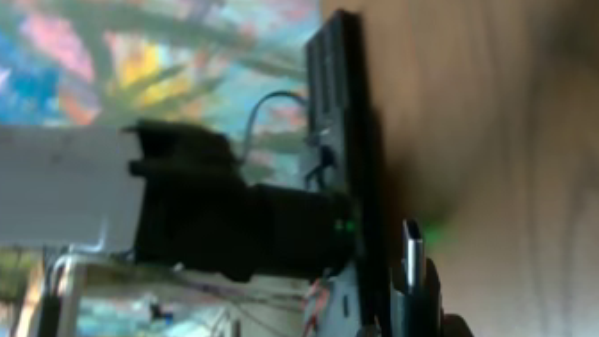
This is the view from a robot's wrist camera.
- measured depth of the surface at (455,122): 35.9 cm
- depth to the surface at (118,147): 33.4 cm
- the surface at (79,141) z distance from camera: 32.8 cm
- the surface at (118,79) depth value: 118.2 cm
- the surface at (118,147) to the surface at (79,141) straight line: 1.9 cm
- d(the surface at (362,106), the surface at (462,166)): 12.8 cm
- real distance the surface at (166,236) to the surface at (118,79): 91.3 cm
